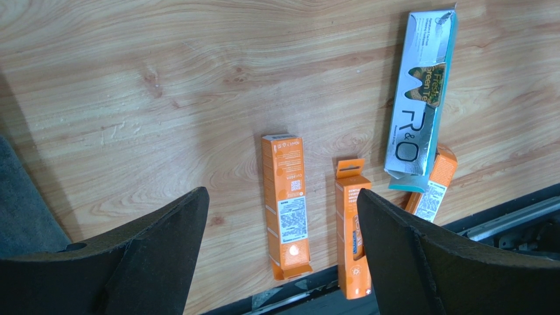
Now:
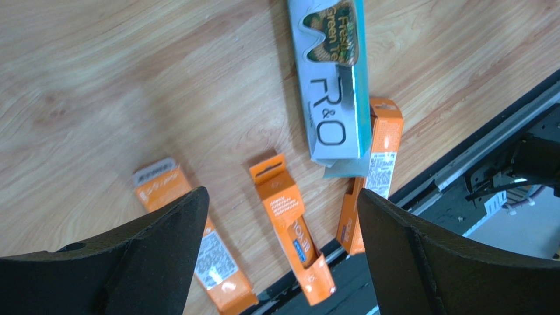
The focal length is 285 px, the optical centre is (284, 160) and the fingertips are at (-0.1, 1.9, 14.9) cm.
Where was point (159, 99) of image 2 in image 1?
[299, 93]
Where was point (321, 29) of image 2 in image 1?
[420, 79]
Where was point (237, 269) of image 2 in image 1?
[306, 237]
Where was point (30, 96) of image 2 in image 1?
[229, 64]
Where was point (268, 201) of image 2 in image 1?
[347, 188]
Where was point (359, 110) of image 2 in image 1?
[432, 140]
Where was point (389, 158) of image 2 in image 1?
[440, 190]
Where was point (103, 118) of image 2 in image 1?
[261, 92]
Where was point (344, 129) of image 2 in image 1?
[418, 151]
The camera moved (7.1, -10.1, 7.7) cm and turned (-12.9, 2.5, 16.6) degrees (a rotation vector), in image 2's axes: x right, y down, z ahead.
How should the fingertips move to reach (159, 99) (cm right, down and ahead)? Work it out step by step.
Same point in image 1: (299, 93)
Lens distortion: small
Without the rotation = (299, 93) rotated by (12.9, -2.5, -16.6) degrees = (256, 21)
Disparity in x = 256 - 159 = 97 px
Pixels from centre = 256 - 284 = -28 px
Depth = (focal length * move right - pixels from centre * move ahead) / disparity = (285 * 7.1 - (-28) * 7.7) / 97 = (2023.5 - (-215.6)) / 97 = 2239.1 / 97 = 23.1 cm
Right of the camera = (x - centre x) * depth / focal length = (159 - 284) * 23.1 / 285 = -10.1 cm
Down from the camera = (y - centre y) * depth / focal length = (99 - 160) * 23.1 / 285 = -4.9 cm
From the fingertips = (right, down, depth) - fingertips = (-10.1, -4.9, 23.1) - (-0.1, 1.9, 14.9) = (-10.0, -6.8, 8.2) cm
Would the fingertips close on that exact spot? no
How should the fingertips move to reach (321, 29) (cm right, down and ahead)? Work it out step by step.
Same point in image 1: (420, 79)
Lens distortion: small
Without the rotation = (420, 79) rotated by (12.9, -2.5, -16.6) degrees = (378, -32)
Disparity in y = -32 - 29 = -61 px
Pixels from centre = -32 - 160 = -192 px
Depth = (focal length * move down - pixels from centre * move ahead) / disparity = (285 * (-10.1) - (-192) * 7.7) / (-61) = (-2878.5 - (-1478.4)) / (-61) = -1400.1 / (-61) = 23.0 cm
Right of the camera = (x - centre x) * depth / focal length = (321 - 284) * 23.0 / 285 = 3.0 cm
Down from the camera = (y - centre y) * depth / focal length = (29 - 160) * 23.0 / 285 = -10.6 cm
From the fingertips = (right, down, depth) - fingertips = (3.0, -10.6, 23.0) - (-0.1, 1.9, 14.9) = (3.1, -12.5, 8.1) cm
Would the fingertips close on that exact spot? no
